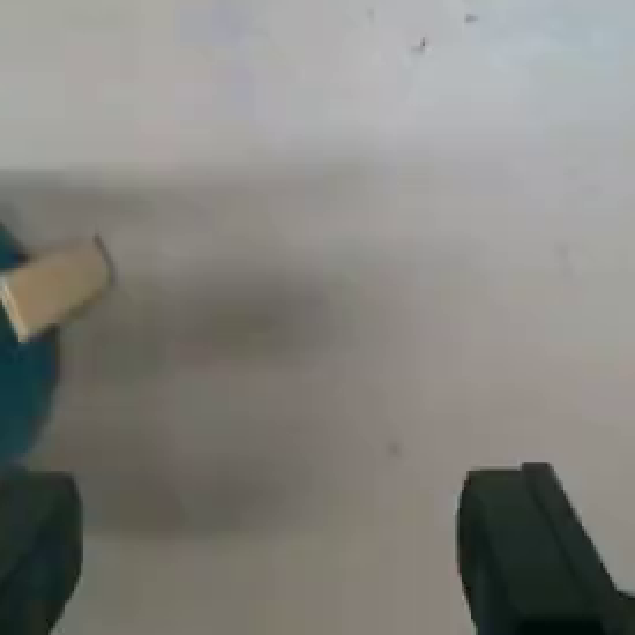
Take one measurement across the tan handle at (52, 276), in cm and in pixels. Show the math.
Actual size ~ 3.8 cm
Opposite edges: (43, 254), (70, 316)
Apparent size = sqrt((70 - 43)**2 + (316 - 254)**2) = 68 px
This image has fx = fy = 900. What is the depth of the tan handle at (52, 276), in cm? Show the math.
Depth = focal length * actual size / apparent size = 900 * 3.8 / 68 = 50.3 cm
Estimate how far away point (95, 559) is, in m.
0.610
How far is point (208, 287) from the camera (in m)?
0.582
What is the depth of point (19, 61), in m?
0.569
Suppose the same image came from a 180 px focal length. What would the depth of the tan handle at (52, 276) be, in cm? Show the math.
Depth = focal length * actual size / apparent size = 180 * 3.8 / 68 = 10.1 cm
